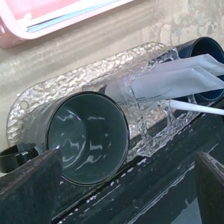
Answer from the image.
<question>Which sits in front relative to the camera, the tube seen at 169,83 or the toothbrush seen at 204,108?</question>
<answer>The tube</answer>
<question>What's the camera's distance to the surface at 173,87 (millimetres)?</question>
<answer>~286mm</answer>
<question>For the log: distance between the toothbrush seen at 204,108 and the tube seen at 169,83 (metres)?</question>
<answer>~0.086m</answer>
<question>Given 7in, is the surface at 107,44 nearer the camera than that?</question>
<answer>No</answer>
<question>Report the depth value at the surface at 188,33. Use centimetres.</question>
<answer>~50.7cm</answer>
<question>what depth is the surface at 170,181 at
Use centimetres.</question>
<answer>~45.5cm</answer>
